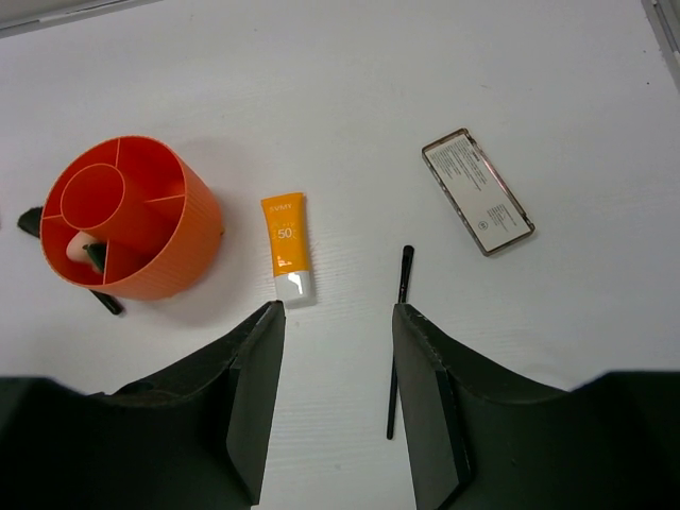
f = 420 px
Prompt: Which lies at the greater depth: point column 545, row 60 or point column 490, row 241?
[A] point column 545, row 60
[B] point column 490, row 241
Response: A

Prompt: How far is point column 62, row 182 from me, looking through this camera?
[A] 11.1 cm
[B] 5.9 cm
[C] 39.6 cm
[D] 21.0 cm
Response: C

Prompt: Estimate the camera's range to point column 213, row 453.
[A] 7.3 cm
[B] 5.2 cm
Response: A

Prompt: Estimate the distance from the camera to point column 319, row 327.
[A] 20.2 cm
[B] 40.2 cm
Response: B

Prompt: Depth-wise, which is further back, point column 85, row 67 or point column 199, row 404?
[A] point column 199, row 404
[B] point column 85, row 67
Response: B

Prompt: Point column 85, row 67 from point column 545, row 60, distance?
[A] 86.4 cm
[B] 58.5 cm
[C] 188.6 cm
[D] 127.7 cm
Response: B

